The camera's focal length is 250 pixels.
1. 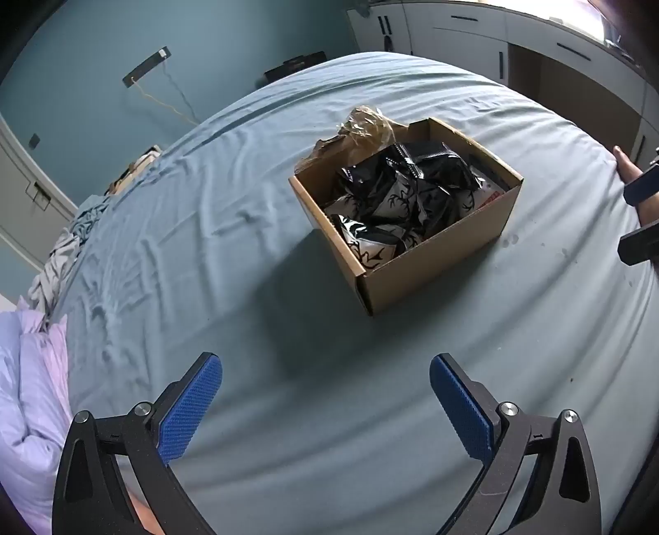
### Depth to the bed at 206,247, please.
Looks like 323mm.

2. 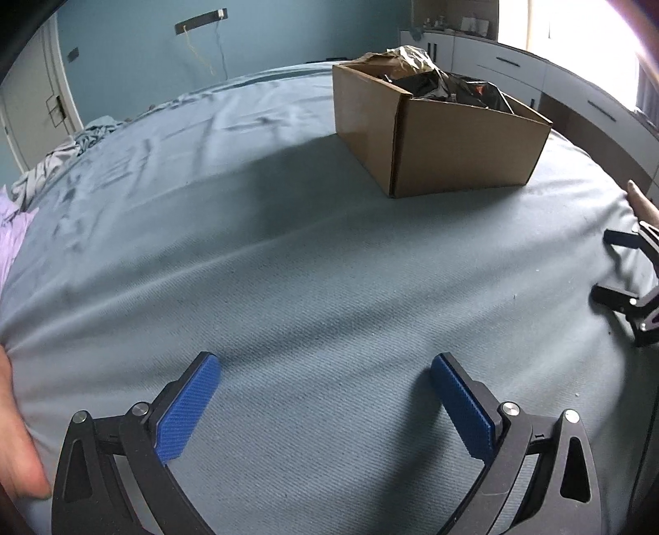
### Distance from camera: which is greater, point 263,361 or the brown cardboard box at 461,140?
The brown cardboard box at 461,140 sits farther back.

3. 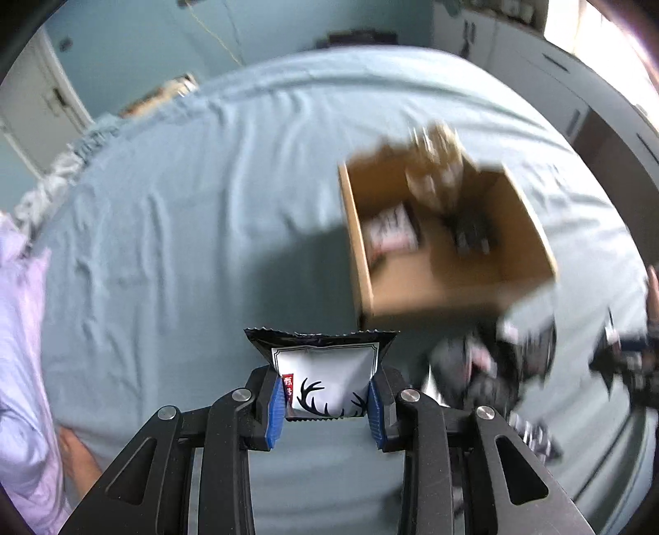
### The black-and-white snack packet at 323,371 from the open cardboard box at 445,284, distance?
I get 179mm.

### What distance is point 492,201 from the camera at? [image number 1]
160mm, roughly.

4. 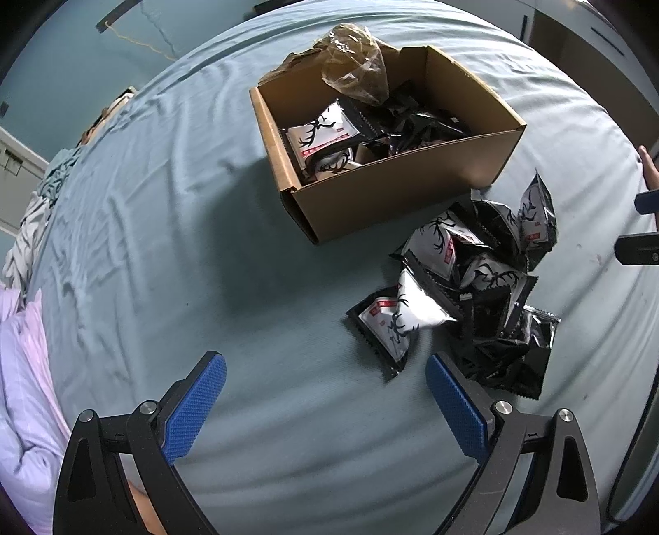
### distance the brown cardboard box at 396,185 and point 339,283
approx 80mm

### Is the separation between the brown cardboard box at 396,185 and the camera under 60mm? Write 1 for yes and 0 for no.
0

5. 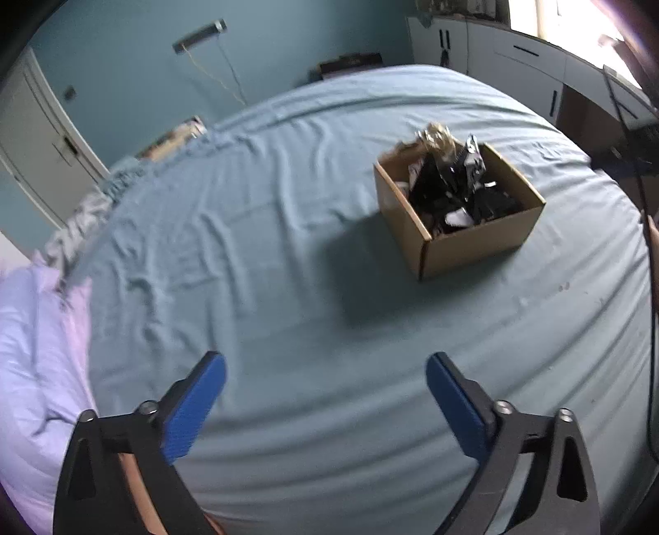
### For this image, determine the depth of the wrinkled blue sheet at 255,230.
It's 365mm away.

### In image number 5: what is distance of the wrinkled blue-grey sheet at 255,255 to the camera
Its depth is about 339mm.

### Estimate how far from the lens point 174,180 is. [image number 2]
The depth is 203mm.

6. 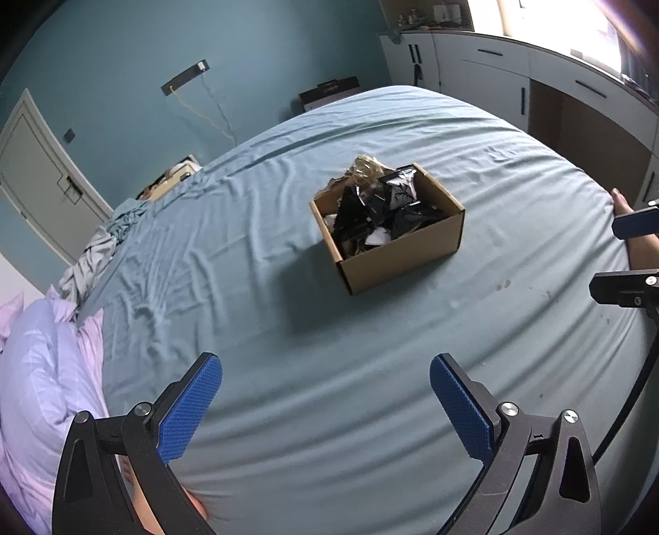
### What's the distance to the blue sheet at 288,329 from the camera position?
334mm, roughly.

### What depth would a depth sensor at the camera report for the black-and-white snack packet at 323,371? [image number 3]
About 95mm from the camera.

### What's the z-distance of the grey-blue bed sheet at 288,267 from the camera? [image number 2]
The grey-blue bed sheet at 288,267 sits about 134mm away.

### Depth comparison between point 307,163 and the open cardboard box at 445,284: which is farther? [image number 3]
Point 307,163, by depth.

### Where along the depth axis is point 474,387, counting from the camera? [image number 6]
Point 474,387 sits about 75mm away.

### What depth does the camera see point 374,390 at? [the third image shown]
84mm from the camera.

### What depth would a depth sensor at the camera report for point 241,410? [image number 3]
That's 70mm.

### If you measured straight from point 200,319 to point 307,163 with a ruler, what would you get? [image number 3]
232mm

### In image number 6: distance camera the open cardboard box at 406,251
288mm or so.

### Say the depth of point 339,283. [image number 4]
Maybe 185mm.

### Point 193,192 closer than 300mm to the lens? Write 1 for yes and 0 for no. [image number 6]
0

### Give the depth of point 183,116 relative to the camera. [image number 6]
About 1221mm from the camera.

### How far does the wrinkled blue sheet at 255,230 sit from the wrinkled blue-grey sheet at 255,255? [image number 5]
approx 49mm

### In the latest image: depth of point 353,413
252mm, roughly.

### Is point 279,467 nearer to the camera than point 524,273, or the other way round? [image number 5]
Point 279,467 is closer.

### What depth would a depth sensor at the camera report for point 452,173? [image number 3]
Maybe 200mm.

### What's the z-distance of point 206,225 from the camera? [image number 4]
It's about 223mm away.

